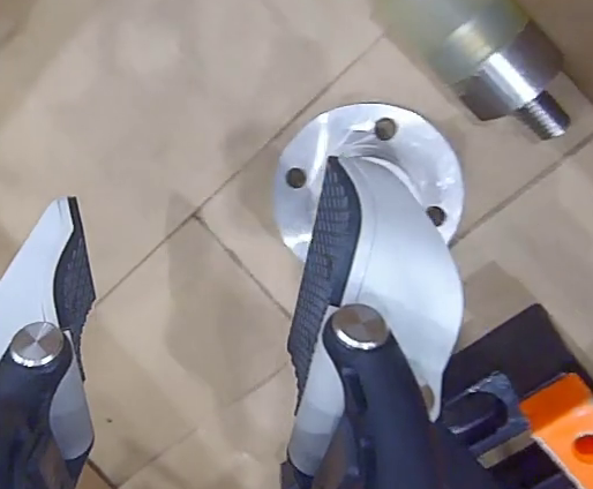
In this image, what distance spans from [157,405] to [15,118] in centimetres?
12.1

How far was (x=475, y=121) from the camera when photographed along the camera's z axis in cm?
18.4

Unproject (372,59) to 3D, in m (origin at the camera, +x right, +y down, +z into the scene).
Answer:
(0.024, -0.057, 0.179)

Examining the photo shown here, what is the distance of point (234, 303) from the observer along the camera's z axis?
0.205 meters

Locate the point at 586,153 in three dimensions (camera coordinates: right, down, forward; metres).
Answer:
(0.088, -0.027, 0.185)

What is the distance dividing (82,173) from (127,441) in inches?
4.24

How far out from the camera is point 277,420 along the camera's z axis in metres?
0.218

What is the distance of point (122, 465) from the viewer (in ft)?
0.752

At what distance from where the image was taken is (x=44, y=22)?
17.8 cm

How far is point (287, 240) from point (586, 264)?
9.4cm

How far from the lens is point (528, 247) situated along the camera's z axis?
194 mm

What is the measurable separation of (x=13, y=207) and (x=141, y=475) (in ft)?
0.386

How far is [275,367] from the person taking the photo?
212mm

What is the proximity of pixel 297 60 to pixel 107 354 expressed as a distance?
13.1 centimetres

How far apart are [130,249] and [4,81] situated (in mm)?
78

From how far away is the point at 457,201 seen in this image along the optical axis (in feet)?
0.620

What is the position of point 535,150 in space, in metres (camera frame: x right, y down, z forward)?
(0.073, -0.028, 0.185)

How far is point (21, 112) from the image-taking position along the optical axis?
0.616 ft
